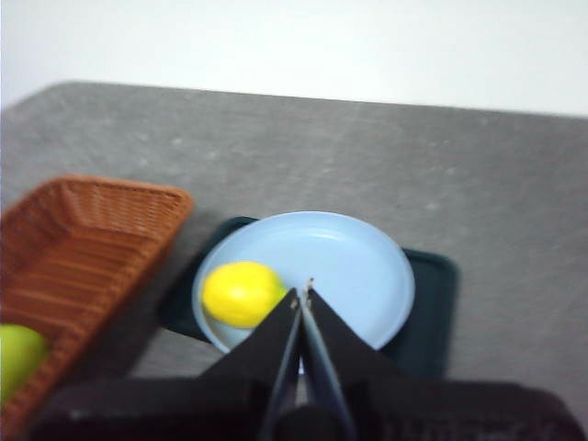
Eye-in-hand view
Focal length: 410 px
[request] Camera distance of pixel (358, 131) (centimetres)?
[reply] 66.4
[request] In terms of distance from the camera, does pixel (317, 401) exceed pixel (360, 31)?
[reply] no
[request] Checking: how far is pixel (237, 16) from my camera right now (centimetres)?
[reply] 73.4
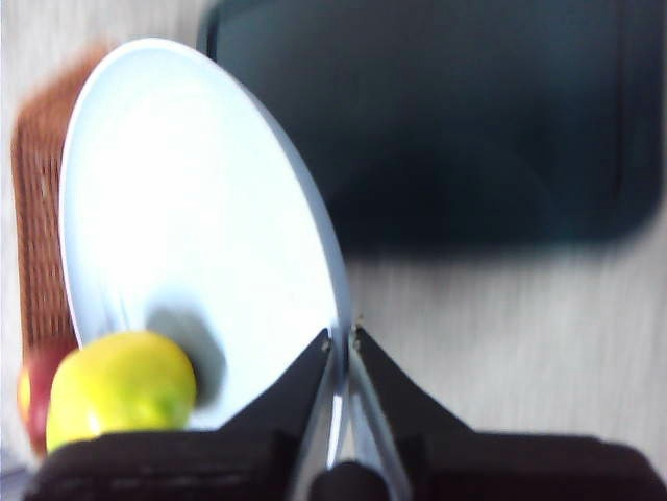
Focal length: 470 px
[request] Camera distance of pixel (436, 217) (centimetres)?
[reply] 21.8
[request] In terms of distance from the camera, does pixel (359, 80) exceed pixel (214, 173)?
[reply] yes
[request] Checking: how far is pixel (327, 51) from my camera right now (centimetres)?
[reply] 25.4
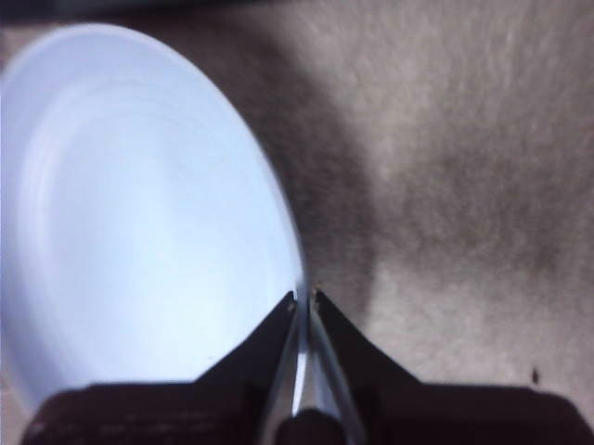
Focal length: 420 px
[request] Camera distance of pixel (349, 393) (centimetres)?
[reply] 7.6
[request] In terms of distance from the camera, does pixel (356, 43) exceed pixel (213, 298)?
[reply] no
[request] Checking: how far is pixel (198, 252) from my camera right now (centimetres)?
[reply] 17.6
